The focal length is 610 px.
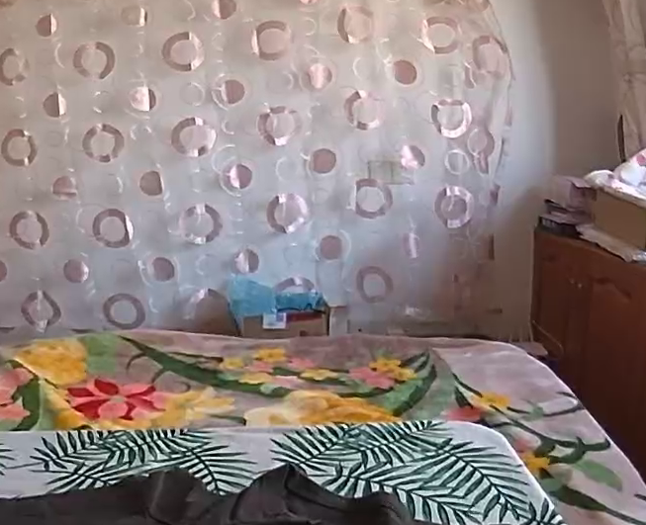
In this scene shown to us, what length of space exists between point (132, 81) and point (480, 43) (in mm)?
1222

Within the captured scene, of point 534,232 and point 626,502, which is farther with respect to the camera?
point 534,232

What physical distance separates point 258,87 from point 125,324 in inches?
38.07

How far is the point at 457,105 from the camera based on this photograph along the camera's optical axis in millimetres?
2104

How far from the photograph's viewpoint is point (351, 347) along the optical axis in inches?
57.60

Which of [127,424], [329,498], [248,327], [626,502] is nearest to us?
[329,498]

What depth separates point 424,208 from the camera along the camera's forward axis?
213.9 cm

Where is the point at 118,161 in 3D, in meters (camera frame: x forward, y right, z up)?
(2.041, -0.686, 0.367)

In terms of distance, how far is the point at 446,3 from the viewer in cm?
205.6

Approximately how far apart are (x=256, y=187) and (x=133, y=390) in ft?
3.431

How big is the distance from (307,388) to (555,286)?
121.7cm

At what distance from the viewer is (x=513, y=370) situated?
1316 millimetres

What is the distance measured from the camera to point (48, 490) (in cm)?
40.0

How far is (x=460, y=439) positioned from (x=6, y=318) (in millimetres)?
2051

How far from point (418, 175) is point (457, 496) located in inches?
70.72

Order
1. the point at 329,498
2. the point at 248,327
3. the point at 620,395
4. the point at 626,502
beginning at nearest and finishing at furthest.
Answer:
the point at 329,498, the point at 626,502, the point at 620,395, the point at 248,327

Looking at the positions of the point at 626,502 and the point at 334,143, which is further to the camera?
the point at 334,143

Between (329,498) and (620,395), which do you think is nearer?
(329,498)

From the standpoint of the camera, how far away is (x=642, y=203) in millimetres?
1598

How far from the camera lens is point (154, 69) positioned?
2.006m

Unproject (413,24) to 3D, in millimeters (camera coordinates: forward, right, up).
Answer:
(2057, 349, 846)

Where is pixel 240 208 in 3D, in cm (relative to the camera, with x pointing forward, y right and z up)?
(211.2, -27.6, 18.8)

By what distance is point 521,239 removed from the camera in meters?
2.204
